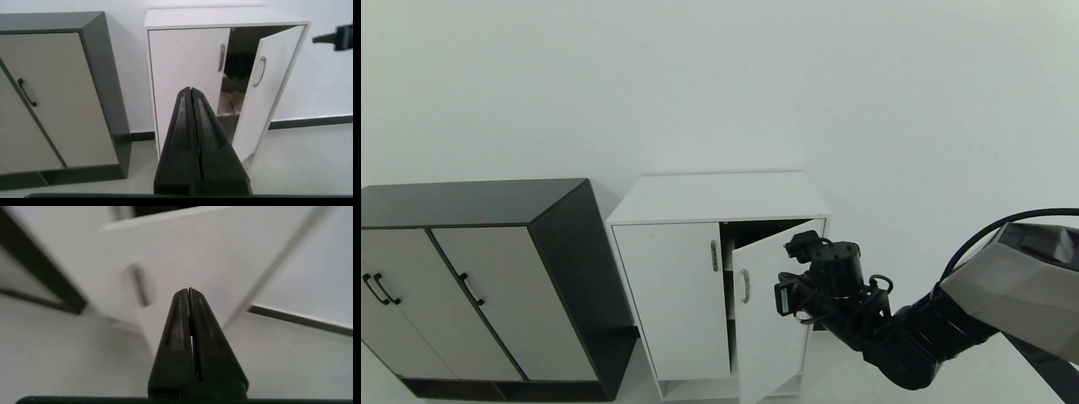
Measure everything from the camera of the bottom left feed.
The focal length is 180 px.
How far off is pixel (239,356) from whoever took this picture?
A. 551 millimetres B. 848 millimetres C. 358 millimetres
B.

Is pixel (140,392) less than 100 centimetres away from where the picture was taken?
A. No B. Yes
B.

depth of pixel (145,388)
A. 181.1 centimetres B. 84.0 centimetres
B.

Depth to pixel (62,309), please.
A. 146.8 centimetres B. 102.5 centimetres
B.

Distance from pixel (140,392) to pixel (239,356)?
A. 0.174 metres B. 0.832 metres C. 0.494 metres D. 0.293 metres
C.

